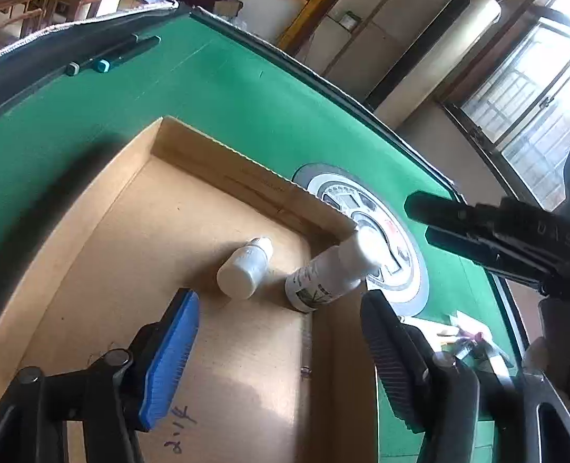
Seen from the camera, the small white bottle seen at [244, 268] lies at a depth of 0.196 m.
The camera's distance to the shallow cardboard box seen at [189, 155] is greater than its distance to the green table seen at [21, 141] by 0.079 m.
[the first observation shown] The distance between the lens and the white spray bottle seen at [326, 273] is 0.211 m.
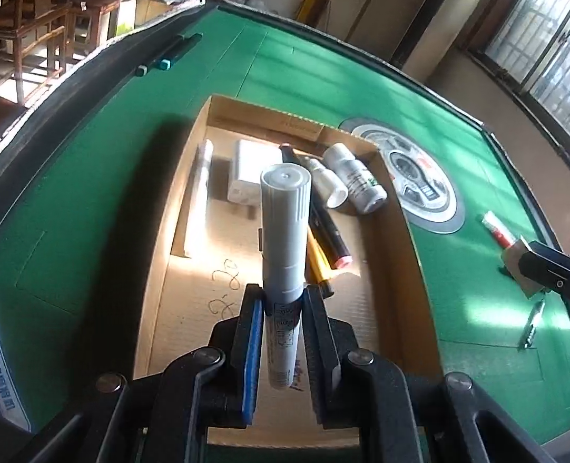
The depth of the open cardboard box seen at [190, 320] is 0.195 m.
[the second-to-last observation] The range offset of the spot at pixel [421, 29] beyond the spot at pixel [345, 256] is 1.615 m.
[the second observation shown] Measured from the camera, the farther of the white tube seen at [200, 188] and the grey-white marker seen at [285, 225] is the white tube.
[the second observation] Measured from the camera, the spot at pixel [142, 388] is 0.068 m away.
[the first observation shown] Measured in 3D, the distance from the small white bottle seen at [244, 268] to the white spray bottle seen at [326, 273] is 0.055 m.
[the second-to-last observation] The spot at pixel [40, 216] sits 0.160 m from the camera.
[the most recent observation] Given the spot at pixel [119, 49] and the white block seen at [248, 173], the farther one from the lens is the spot at pixel [119, 49].
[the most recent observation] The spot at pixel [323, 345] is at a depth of 0.084 m.
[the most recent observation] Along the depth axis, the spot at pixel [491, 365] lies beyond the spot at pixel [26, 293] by 0.117 m.
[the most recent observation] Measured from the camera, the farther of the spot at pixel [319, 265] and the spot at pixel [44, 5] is the spot at pixel [44, 5].
